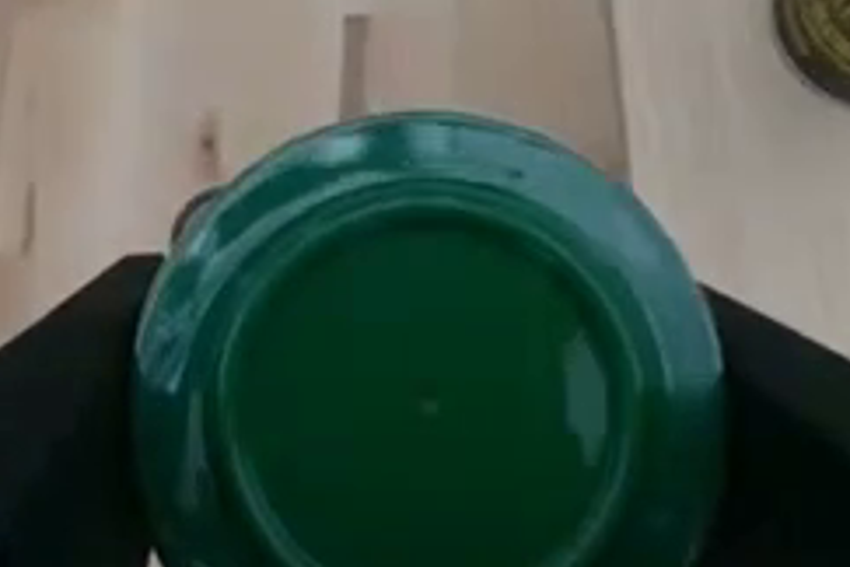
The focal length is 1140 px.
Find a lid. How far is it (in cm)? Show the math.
Position in the image: (428, 411)
Endpoints: (134, 421), (722, 421)
Apparent size = 722 - 134 = 588 px
Physical size ≈ 4.4 cm
Depth = focal length * physical size / apparent size = 1140 * 4.4 / 588 = 8.5 cm
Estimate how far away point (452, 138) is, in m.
0.09
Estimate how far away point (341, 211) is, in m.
0.08
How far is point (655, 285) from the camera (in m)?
0.08
